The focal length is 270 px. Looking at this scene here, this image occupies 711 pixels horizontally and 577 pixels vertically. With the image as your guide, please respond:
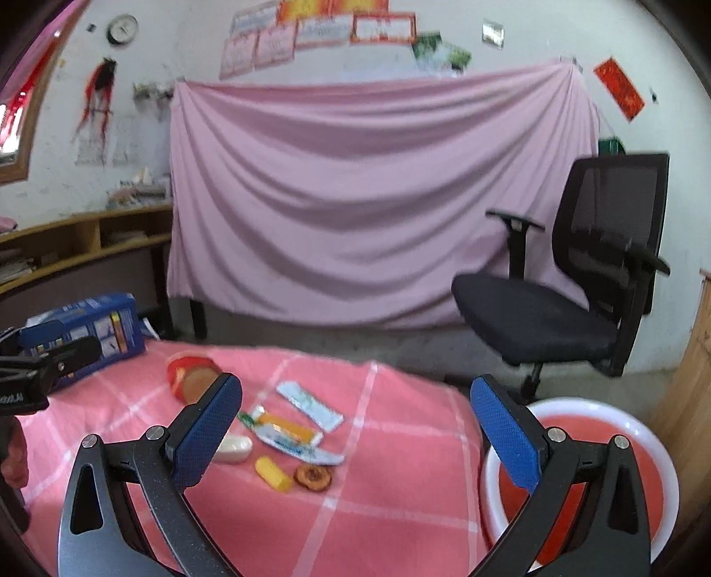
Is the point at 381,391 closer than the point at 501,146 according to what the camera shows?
Yes

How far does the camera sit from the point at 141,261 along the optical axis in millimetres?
1134

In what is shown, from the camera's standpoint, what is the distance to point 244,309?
3.587ft

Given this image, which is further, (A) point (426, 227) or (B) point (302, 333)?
(B) point (302, 333)

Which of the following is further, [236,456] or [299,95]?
[299,95]

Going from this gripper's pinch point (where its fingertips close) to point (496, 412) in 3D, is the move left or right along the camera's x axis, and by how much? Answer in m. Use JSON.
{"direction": "right", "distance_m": 0.051}

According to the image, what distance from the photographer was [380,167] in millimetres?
903

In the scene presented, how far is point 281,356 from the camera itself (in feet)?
1.111

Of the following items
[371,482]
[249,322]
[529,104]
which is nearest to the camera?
[371,482]

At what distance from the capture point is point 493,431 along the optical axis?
0.083m

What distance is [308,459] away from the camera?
0.600 feet

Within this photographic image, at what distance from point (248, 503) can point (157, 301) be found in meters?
1.554

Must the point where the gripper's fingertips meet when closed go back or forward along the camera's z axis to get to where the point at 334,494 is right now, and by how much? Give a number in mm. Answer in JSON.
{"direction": "forward", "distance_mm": 25}

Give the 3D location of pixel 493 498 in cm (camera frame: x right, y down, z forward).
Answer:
(11.5, 16.5, 15.5)

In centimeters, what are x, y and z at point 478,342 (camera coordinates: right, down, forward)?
(53.3, 19.8, 106.7)

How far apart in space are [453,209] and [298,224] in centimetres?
57.1

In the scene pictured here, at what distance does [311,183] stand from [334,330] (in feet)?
2.034

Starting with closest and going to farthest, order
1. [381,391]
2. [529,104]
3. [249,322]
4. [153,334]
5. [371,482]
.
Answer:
[371,482] < [381,391] < [153,334] < [529,104] < [249,322]

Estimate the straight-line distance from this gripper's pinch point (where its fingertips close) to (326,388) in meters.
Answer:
0.172

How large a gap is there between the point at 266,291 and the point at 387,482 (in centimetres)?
98.4

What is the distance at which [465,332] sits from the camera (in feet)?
3.507

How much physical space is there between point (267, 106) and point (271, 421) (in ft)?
3.665

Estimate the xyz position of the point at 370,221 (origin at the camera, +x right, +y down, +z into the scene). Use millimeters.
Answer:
(62, -269, 953)

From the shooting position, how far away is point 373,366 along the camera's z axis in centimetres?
33.4

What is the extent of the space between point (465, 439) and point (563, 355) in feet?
1.003

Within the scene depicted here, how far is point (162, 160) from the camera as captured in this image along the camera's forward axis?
1102 millimetres

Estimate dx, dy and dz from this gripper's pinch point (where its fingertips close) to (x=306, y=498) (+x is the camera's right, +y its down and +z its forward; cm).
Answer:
(-3.3, 10.3, 2.0)
